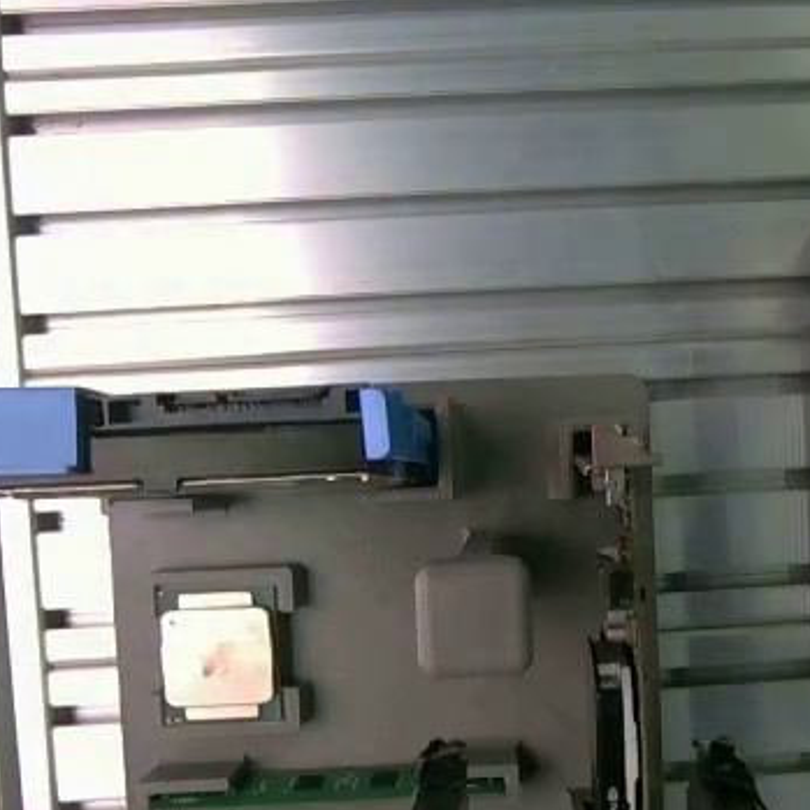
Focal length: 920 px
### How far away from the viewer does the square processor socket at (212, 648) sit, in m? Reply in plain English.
Measured from the camera, the square processor socket at (212, 648) is 0.351 meters away.

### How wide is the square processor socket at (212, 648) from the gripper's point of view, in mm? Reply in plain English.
The real width of the square processor socket at (212, 648) is roughly 42 millimeters.

